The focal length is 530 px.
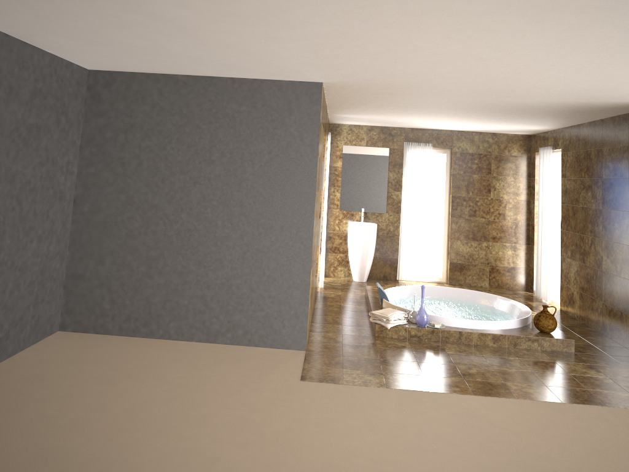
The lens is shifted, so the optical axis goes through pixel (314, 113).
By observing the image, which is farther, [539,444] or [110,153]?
[110,153]

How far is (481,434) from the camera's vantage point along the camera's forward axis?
11.3 ft

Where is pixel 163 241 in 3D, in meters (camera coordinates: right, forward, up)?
(-1.44, 5.04, -1.21)

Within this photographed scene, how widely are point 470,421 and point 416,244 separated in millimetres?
5032

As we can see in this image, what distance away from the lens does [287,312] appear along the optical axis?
16.1 ft

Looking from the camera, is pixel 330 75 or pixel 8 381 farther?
pixel 330 75

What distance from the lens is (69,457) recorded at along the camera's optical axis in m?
2.87

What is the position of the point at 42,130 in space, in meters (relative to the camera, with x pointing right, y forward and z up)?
(-2.32, 4.52, -0.14)

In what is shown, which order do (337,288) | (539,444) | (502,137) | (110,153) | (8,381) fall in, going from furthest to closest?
(502,137)
(337,288)
(110,153)
(8,381)
(539,444)

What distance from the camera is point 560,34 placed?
3.11 metres

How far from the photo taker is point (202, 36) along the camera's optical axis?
3.68m

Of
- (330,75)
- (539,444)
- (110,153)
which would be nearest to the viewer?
(539,444)

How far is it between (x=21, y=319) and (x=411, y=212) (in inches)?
231

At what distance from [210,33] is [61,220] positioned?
2.61m

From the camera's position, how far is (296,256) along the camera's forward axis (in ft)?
16.3

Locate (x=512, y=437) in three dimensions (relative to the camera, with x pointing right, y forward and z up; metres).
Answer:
(1.28, 3.42, -2.09)

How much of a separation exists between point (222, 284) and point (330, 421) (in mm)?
1814

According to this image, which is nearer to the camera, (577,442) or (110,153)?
(577,442)

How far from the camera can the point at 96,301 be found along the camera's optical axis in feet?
16.4

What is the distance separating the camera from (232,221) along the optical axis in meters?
5.03

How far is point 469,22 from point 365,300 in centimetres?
504

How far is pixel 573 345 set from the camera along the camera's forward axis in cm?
534

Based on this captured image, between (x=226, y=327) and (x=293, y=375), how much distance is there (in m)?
0.94
